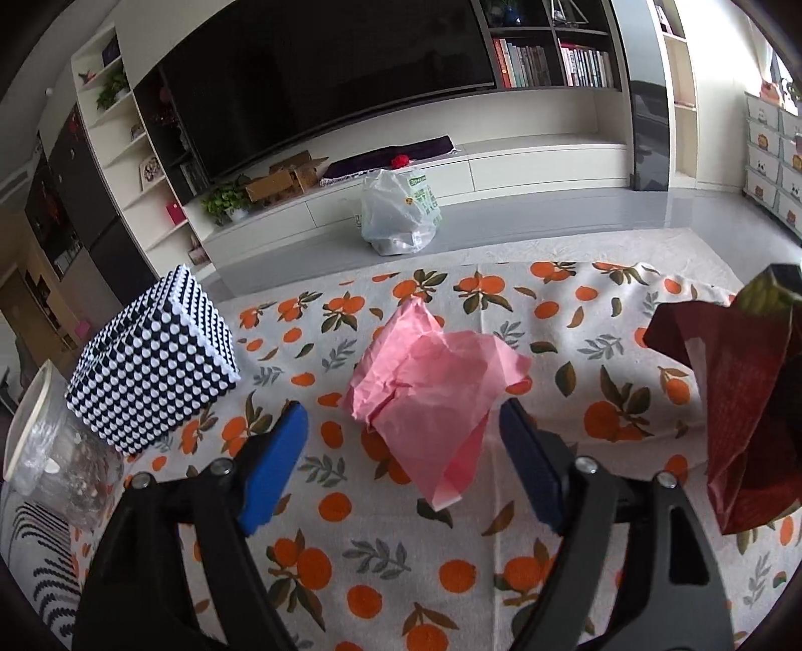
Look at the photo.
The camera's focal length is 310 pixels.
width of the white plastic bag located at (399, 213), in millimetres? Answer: 332 mm
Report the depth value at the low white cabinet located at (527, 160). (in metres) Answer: 1.26 m
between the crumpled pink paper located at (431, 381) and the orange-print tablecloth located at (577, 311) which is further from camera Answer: the orange-print tablecloth
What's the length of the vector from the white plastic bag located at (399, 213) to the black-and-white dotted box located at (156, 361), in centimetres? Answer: 108 cm
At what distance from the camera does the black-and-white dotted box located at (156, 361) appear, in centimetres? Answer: 21 cm
